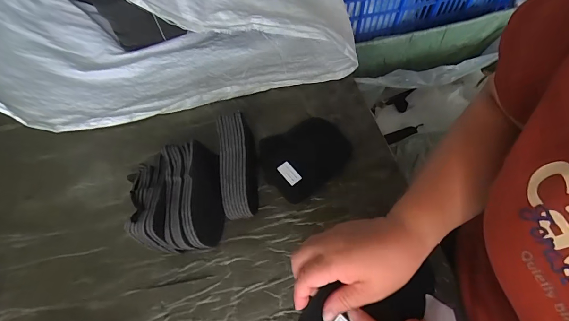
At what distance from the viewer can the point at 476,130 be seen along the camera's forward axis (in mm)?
324

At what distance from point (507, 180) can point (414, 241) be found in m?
0.095

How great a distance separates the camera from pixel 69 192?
55.3 cm

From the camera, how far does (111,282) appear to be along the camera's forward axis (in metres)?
0.481

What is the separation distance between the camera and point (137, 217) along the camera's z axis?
42.3 centimetres

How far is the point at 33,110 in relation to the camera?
0.581 metres

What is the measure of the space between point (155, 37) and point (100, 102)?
0.545 ft

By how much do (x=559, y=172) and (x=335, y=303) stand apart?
8.40 inches

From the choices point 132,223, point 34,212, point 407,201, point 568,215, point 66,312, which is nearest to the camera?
point 568,215

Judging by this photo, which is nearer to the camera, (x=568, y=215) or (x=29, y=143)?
(x=568, y=215)

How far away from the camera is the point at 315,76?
0.642 m

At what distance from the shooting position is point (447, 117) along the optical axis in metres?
0.826

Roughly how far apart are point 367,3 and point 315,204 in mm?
568

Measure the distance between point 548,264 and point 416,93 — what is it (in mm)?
806

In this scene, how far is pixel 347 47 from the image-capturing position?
581mm

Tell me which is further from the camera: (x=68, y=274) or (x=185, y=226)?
(x=68, y=274)

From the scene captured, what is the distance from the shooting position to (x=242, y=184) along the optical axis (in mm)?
458

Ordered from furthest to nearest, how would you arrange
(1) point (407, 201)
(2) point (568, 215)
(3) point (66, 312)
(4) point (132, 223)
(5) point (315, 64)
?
(5) point (315, 64) → (3) point (66, 312) → (4) point (132, 223) → (1) point (407, 201) → (2) point (568, 215)

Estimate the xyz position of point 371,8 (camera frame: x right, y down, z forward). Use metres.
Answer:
(0.225, -0.391, 0.829)

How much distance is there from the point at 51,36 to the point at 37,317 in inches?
19.28

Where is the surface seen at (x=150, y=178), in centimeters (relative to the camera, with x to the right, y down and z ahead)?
(-17.9, 2.4, 45.8)

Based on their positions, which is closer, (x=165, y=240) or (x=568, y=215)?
(x=568, y=215)

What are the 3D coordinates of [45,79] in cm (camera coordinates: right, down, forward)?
(-42.6, -14.5, 61.4)
